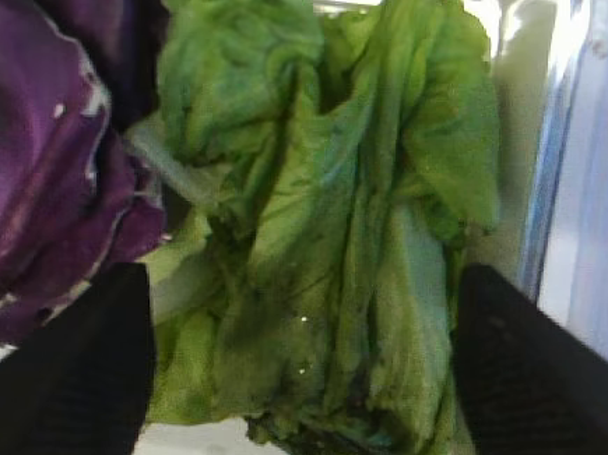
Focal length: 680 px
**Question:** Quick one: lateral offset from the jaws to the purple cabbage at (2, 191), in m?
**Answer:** 0.06 meters to the left

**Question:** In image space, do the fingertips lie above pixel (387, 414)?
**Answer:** yes

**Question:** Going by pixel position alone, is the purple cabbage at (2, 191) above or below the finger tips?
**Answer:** above

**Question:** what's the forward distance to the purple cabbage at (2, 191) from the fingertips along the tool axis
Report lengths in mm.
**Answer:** 33 millimeters

